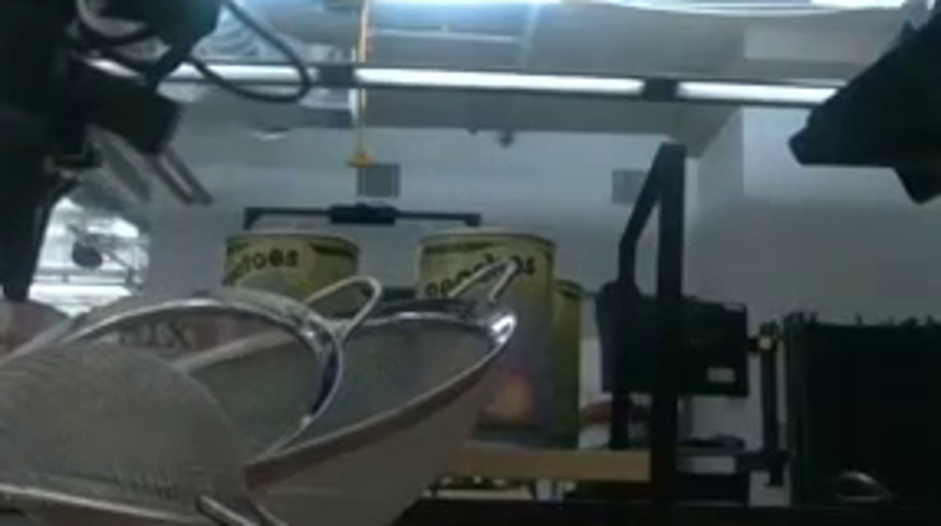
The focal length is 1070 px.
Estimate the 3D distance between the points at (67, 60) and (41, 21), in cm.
2.3
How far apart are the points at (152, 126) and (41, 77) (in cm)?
6.1
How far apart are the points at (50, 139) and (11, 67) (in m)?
0.06
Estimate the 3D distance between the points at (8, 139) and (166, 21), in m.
0.15
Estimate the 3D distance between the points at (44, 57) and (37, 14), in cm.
2.1
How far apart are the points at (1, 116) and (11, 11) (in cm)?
8.8
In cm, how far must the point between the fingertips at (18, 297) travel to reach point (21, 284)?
1.1
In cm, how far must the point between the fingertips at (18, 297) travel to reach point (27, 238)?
3.7
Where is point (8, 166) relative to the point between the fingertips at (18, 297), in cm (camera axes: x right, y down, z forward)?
1.2, -6.5, -4.3
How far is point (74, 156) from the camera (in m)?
0.67
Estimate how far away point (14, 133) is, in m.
0.49
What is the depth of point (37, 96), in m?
0.56
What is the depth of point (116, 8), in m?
0.59
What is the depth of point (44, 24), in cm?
55.5
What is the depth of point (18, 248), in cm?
57.9
